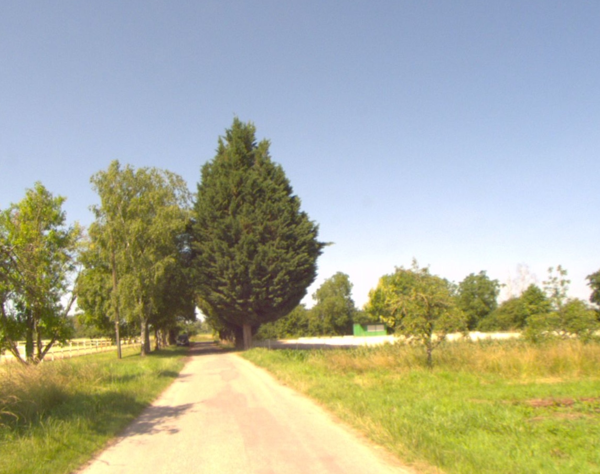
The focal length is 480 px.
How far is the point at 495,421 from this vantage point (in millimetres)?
7963

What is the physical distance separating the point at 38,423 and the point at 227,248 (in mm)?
26888

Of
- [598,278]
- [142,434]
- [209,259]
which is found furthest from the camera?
[598,278]

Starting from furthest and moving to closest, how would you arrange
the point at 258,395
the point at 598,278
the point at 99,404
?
the point at 598,278
the point at 258,395
the point at 99,404

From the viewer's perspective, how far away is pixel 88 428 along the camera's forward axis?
23.9ft

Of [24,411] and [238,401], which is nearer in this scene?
[24,411]

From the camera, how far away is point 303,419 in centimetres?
871

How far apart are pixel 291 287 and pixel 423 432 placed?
2864cm

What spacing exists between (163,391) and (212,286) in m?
22.7

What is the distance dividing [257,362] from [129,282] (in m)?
12.8

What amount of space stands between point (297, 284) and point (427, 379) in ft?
72.3

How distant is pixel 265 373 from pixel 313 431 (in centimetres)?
1145

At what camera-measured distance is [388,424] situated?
705 cm

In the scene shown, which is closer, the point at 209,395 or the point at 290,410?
the point at 290,410

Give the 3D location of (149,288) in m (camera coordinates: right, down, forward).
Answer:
(-11.68, 3.78, 35.78)

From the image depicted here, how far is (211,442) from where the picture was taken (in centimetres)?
684

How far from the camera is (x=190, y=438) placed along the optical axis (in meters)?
7.21

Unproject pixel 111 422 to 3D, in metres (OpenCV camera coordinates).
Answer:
(-3.57, 3.40, 8.16)

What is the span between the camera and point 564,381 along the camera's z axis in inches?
577

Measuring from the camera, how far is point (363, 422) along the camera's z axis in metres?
7.60

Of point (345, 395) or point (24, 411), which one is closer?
point (24, 411)

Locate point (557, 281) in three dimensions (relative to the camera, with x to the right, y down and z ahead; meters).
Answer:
(8.46, 1.61, 17.19)

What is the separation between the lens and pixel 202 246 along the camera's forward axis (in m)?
36.8
